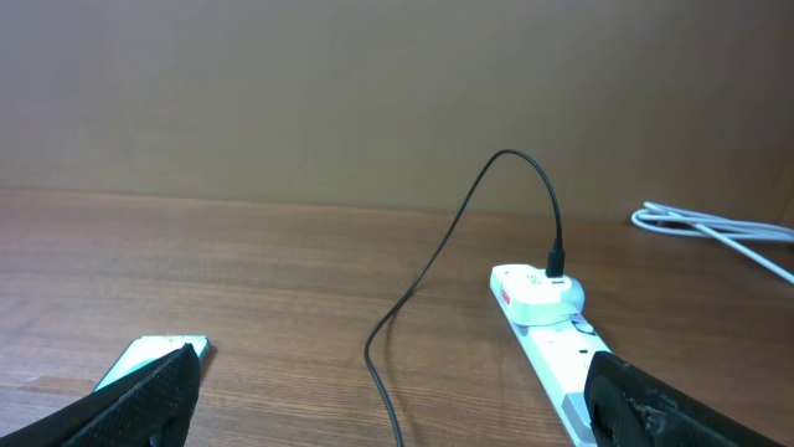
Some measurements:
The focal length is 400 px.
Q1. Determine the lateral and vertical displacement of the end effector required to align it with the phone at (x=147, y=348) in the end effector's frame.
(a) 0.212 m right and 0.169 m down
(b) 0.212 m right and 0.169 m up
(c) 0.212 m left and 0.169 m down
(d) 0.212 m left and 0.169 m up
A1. c

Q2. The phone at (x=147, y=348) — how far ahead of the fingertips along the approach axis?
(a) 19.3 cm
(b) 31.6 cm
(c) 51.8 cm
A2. a

